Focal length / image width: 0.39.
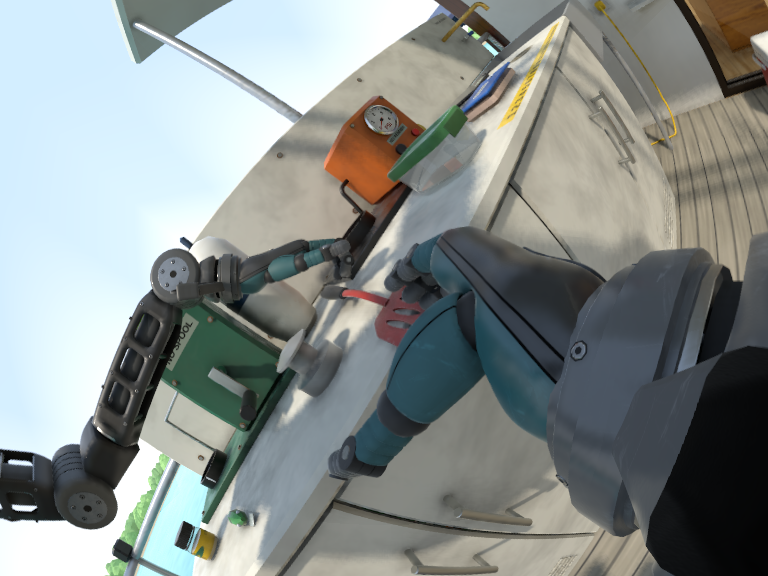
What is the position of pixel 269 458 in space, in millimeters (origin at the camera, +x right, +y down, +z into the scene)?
(-149, 222, 330)

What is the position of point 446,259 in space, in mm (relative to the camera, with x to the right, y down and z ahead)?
(24, -11, 116)

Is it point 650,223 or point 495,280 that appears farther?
point 650,223

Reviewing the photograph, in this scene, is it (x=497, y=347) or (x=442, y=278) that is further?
(x=442, y=278)

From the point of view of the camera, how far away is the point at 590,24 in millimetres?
618

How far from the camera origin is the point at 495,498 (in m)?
0.304

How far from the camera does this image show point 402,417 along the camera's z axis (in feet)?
0.329

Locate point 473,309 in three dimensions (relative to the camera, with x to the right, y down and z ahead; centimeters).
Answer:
(2.6, 0.6, 8.6)

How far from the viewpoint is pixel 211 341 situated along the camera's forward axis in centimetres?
43.6

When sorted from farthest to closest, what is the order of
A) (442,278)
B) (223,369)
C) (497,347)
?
(223,369) → (442,278) → (497,347)

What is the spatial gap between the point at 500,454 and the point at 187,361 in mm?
485

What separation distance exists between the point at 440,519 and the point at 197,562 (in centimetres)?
45.5

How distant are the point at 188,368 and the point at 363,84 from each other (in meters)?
0.971

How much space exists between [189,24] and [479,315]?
179.1 centimetres

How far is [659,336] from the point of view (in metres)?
0.030

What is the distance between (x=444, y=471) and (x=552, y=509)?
29.6 cm

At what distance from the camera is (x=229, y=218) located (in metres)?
0.696

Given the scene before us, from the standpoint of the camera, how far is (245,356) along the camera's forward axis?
45.7 cm

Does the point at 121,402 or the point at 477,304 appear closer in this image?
the point at 477,304

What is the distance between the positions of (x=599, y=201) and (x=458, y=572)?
0.602 meters

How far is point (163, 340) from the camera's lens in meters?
0.295

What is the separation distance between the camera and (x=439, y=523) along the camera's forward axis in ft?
0.893

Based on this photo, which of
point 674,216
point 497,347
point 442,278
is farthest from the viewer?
point 674,216
